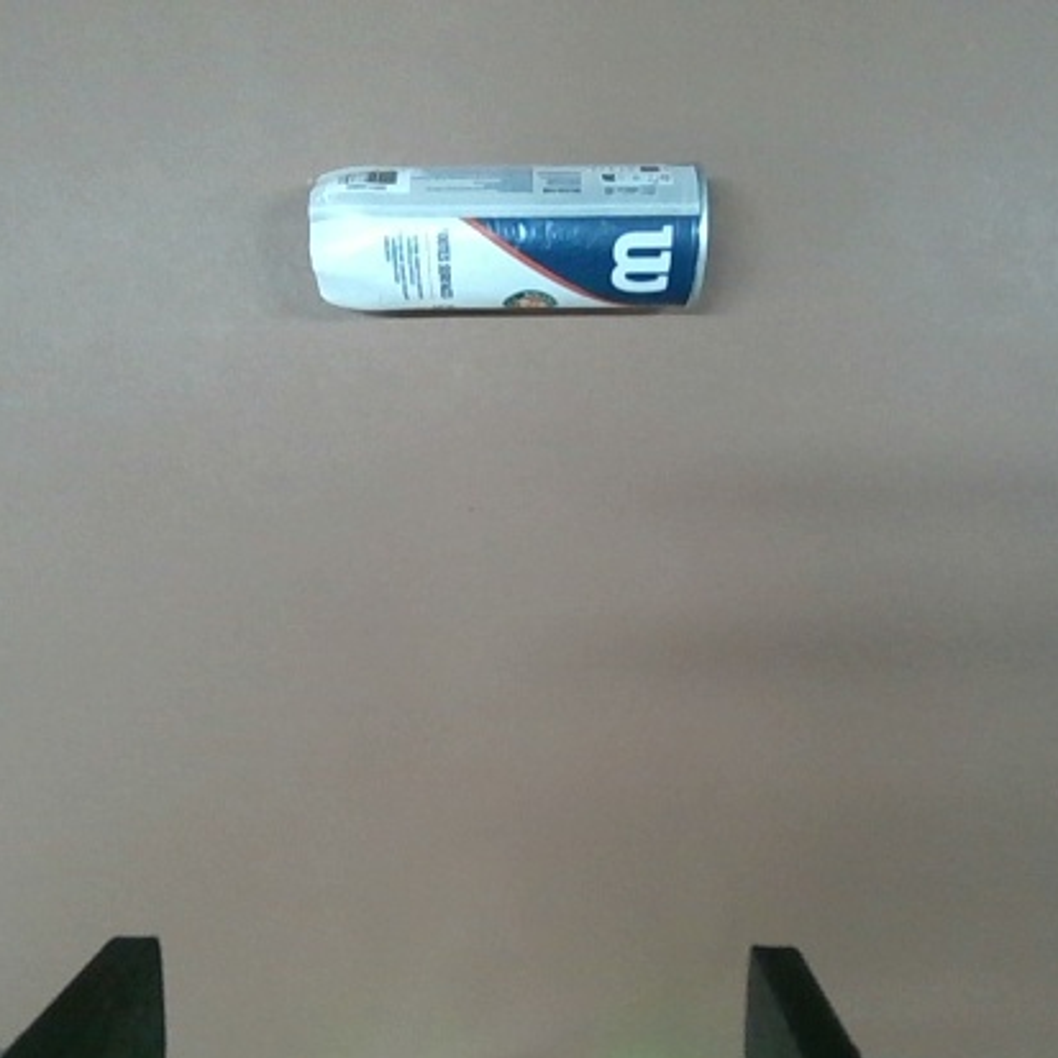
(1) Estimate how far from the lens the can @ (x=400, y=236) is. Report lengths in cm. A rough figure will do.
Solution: ~52 cm
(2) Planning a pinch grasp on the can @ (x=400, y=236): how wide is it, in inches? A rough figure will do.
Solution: ~3 in
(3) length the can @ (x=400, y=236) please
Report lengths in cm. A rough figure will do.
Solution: ~21 cm
